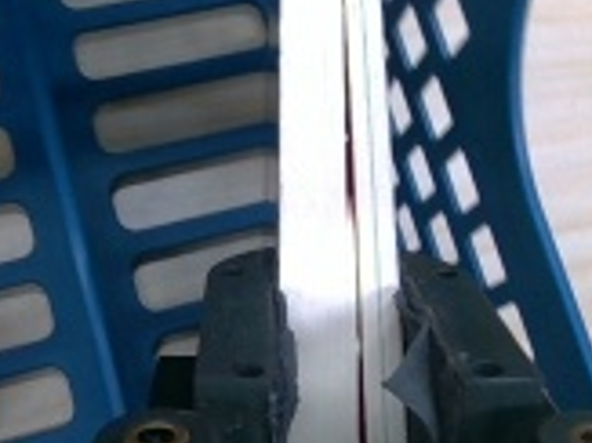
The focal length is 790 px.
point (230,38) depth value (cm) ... 24.7
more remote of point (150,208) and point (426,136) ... point (150,208)
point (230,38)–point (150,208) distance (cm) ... 6.1
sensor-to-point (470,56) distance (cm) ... 16.0
